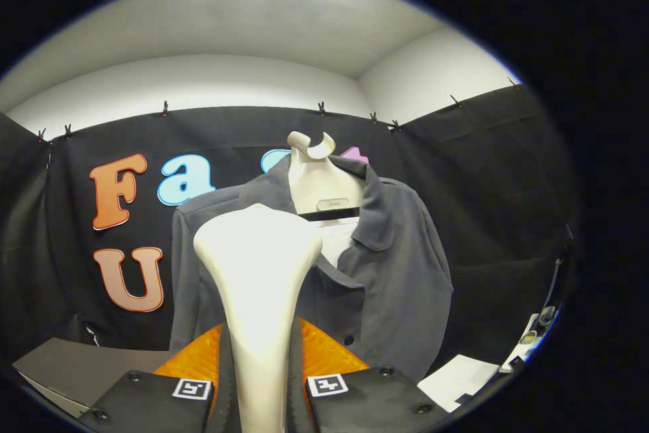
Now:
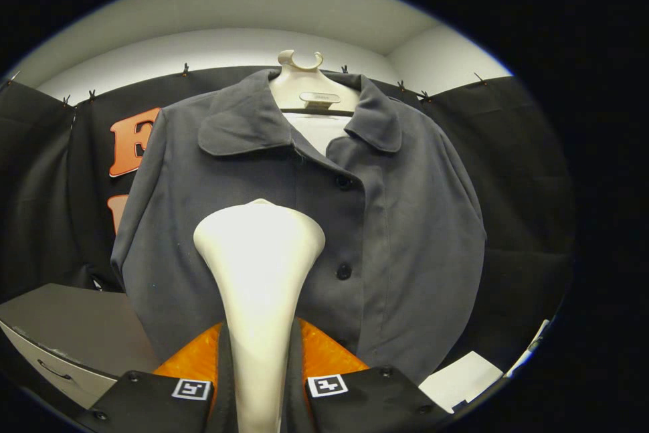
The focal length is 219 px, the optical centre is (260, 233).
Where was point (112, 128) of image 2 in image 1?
[92, 174]
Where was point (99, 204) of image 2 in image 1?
[84, 257]
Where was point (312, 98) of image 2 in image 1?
[326, 206]
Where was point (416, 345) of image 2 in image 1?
[402, 374]
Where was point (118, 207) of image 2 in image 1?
[105, 261]
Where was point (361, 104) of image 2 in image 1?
[365, 203]
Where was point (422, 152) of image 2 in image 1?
[407, 237]
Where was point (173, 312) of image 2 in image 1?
hidden
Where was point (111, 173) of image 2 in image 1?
[95, 226]
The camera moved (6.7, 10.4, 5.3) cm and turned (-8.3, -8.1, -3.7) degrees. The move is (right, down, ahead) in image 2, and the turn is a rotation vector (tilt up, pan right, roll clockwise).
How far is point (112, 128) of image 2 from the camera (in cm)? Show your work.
Same point in image 1: (92, 174)
Lens distortion: too large to triangulate
Estimated depth ≈ 77.5 cm
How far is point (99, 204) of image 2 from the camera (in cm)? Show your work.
Same point in image 1: (84, 257)
Lens distortion: too large to triangulate
Estimated depth ≈ 86.5 cm
